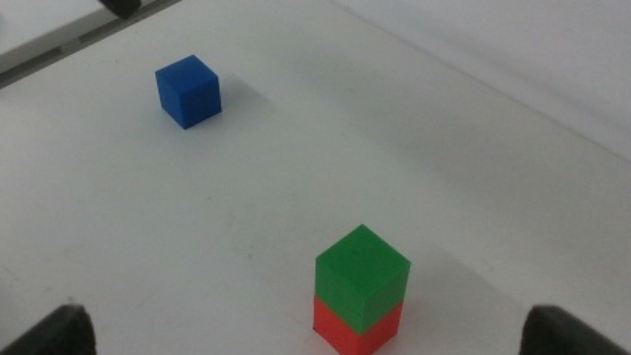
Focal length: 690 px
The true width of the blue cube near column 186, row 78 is 6.7 cm.
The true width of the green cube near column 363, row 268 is 6.6 cm.
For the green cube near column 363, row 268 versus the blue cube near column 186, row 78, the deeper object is the blue cube.
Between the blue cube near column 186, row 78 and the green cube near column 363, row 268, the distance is 32.1 cm.
